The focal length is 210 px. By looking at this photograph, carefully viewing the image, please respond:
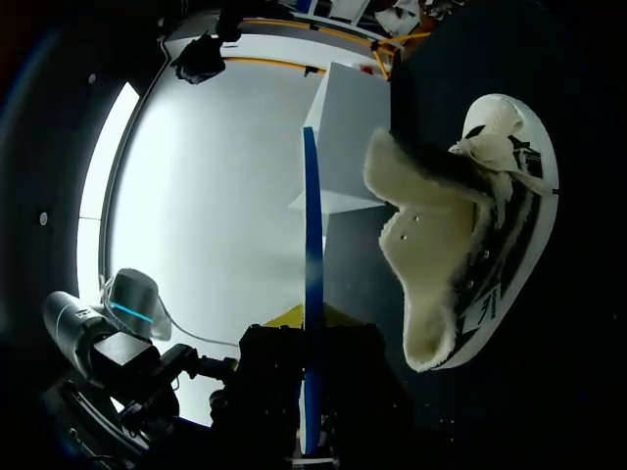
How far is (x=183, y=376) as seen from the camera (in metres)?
1.211

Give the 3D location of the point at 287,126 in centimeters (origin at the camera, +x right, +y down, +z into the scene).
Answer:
(-22.6, -87.1, 153.5)

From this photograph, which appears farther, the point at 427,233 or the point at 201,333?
the point at 201,333

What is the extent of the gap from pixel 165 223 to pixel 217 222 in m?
0.458

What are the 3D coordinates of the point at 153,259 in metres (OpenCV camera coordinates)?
(-1.302, 0.218, 1.285)

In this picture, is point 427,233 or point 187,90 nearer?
point 427,233

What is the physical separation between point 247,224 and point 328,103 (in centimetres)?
127.8

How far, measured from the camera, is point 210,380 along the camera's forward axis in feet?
4.145

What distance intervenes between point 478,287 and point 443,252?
6.1 cm

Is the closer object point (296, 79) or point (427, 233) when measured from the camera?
point (427, 233)

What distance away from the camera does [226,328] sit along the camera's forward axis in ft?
4.650

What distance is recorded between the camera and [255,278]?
4.875 ft

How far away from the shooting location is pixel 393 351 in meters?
0.253

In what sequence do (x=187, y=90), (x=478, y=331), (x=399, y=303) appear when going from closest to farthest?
(x=478, y=331) → (x=399, y=303) → (x=187, y=90)

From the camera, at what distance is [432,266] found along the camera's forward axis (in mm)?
152

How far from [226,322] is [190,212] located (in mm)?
898

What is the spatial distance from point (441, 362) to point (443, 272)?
0.260ft

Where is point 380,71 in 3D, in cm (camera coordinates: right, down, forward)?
(68.7, -168.8, 160.3)

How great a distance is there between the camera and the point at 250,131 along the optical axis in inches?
57.79

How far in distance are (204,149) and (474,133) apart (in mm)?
1727

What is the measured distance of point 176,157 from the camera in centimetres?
132.9

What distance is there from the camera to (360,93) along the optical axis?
1.109ft

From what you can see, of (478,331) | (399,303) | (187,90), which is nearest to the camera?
(478,331)
